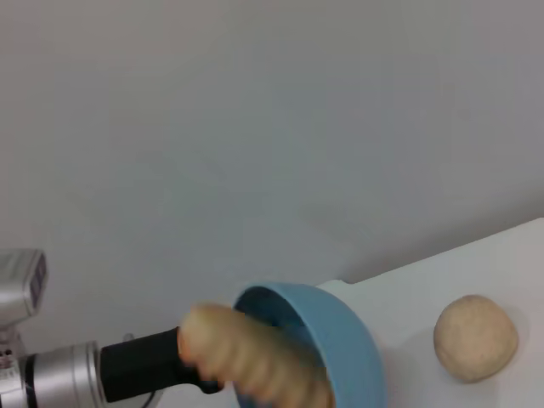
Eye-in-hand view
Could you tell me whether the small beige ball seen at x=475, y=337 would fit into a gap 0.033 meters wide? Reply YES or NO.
NO
